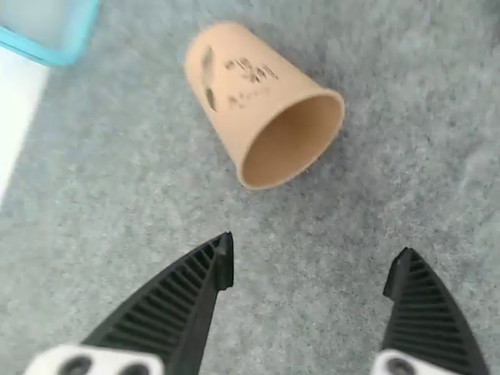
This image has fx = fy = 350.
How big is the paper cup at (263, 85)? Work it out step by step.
True size ≈ 11.0 cm
Endpoints: (230, 22), (306, 168)
Size in pixels = sqrt((306 - 230)^2 + (168 - 22)^2) = 165 px
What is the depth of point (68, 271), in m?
0.31
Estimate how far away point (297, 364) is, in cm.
23.0
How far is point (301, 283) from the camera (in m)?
0.23
